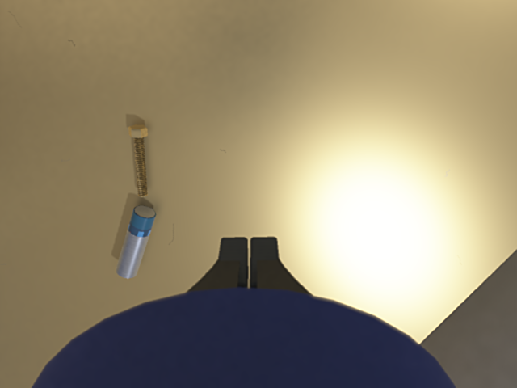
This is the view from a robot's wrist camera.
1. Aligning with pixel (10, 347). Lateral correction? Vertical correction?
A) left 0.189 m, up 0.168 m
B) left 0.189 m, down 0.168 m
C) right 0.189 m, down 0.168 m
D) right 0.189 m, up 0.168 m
B) left 0.189 m, down 0.168 m
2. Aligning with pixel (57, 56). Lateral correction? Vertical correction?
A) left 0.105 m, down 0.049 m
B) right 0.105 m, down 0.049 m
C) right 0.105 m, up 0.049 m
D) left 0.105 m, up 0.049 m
D) left 0.105 m, up 0.049 m
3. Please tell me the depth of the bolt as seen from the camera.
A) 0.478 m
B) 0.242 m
B) 0.242 m
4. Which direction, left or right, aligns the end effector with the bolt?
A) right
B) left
B) left
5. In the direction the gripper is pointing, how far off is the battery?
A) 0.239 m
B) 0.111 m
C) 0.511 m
B) 0.111 m
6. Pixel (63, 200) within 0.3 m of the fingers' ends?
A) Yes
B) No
A) Yes
